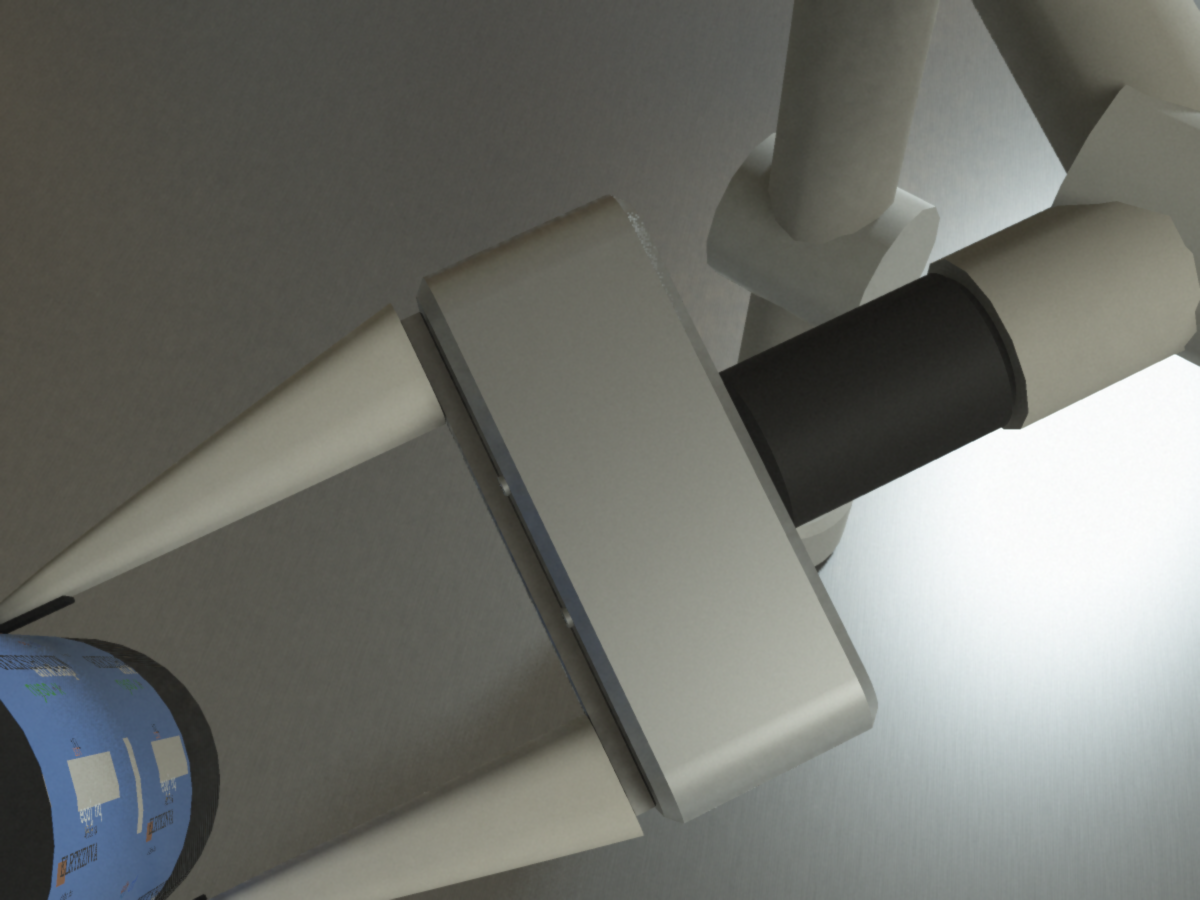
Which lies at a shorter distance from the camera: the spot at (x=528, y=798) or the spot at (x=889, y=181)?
the spot at (x=528, y=798)

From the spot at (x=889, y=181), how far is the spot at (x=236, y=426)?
28.5 cm

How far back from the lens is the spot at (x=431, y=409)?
36.6 cm

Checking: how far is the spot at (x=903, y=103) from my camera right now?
52.3 cm

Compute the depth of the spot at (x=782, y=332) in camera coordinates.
61.1 cm

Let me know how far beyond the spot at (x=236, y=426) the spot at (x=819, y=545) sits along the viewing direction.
33.1 cm

